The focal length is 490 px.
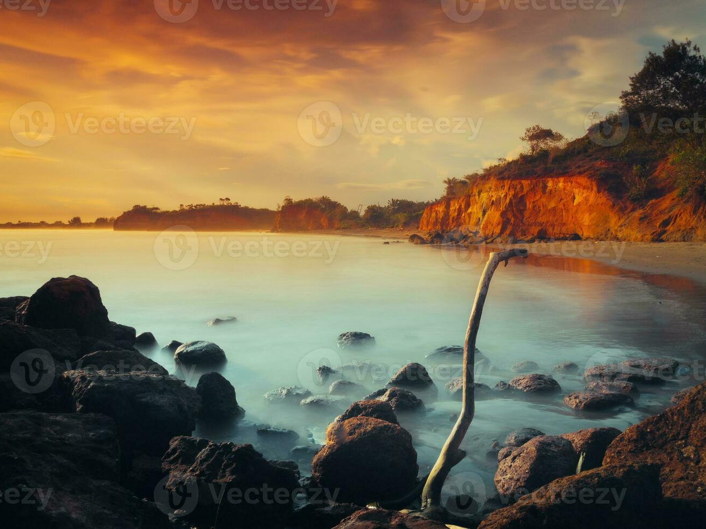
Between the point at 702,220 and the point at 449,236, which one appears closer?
the point at 702,220

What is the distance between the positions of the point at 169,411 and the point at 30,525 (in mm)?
2444

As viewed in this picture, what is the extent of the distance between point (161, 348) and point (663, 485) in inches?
424

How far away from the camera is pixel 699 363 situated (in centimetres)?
869

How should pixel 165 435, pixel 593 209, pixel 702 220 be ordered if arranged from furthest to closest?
pixel 593 209, pixel 702 220, pixel 165 435

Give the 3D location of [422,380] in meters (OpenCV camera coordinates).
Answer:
(1.18, 1.96, 8.19)

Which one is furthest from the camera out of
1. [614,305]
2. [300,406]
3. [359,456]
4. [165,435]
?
[614,305]

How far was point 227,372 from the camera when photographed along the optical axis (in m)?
10.3

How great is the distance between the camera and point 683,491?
12.2 feet

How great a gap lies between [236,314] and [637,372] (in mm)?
13251

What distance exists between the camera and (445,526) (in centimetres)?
354

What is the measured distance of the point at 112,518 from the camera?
3.65 m

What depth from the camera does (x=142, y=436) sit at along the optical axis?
18.4ft

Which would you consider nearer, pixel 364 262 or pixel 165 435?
pixel 165 435

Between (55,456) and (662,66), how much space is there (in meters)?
39.7

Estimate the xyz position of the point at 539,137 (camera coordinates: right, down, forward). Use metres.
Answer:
(20.19, -13.74, 52.30)

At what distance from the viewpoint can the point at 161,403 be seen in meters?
5.79

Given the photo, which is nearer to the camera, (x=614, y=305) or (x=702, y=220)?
(x=614, y=305)

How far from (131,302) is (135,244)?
5684cm

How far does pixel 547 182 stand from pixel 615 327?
1365 inches

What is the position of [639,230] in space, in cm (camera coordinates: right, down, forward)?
(1890, -222, 3191)

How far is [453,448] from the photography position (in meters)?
4.62

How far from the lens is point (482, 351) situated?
11.2m
